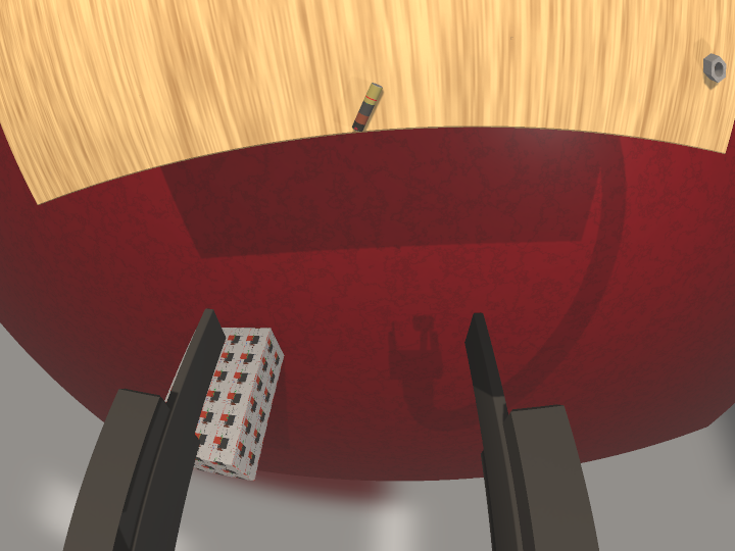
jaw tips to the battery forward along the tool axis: 230 mm
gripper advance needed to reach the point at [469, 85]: 236 mm
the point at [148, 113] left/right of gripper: left
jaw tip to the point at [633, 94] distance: 347 mm
